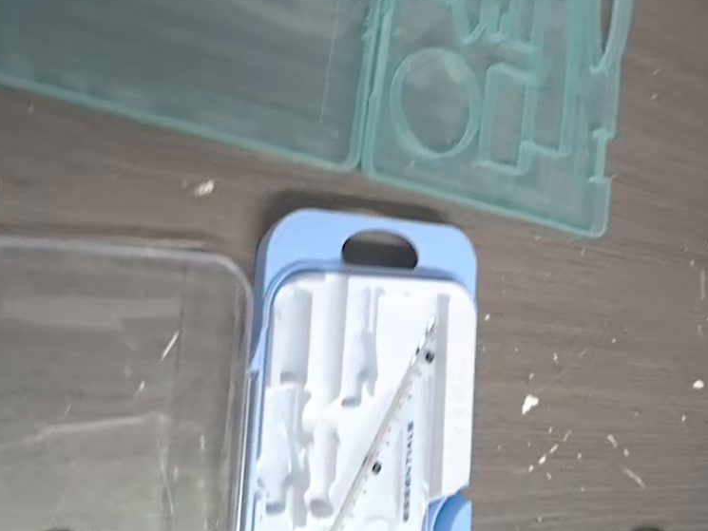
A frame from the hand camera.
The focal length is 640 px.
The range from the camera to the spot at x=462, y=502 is 11 in.
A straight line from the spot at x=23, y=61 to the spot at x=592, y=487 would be 13 in long.
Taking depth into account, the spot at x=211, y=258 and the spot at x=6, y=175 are 3 in apart.
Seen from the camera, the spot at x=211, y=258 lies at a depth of 10 in.
